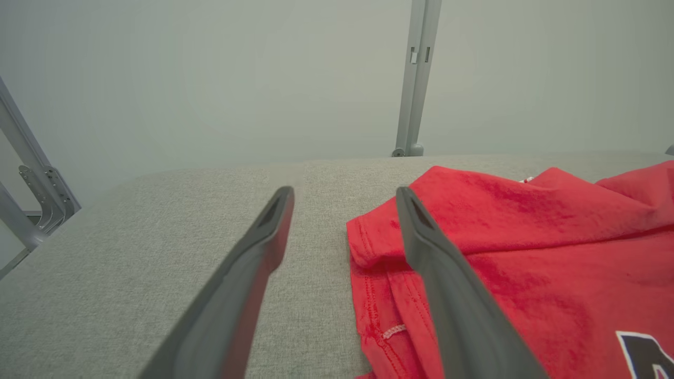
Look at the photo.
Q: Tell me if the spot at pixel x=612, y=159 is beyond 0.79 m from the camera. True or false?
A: False
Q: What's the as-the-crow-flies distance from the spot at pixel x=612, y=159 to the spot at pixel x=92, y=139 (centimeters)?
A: 114 cm
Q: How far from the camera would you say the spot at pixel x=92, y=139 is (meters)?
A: 0.65 m
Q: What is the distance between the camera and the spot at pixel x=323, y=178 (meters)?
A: 0.35 m
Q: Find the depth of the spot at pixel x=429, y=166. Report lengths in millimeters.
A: 392 mm
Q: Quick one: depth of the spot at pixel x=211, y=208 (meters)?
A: 0.30 m
